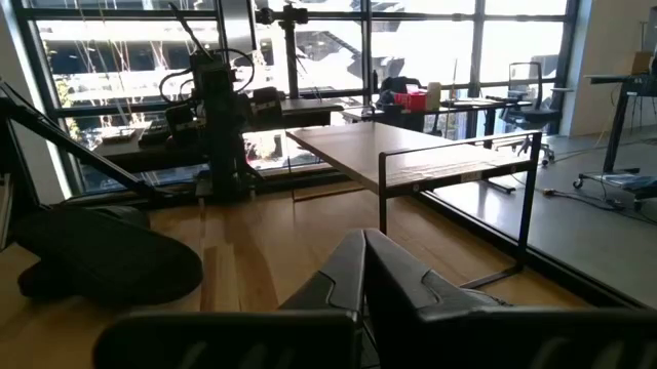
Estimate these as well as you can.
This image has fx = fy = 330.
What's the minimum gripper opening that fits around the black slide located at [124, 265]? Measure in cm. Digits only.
10.2
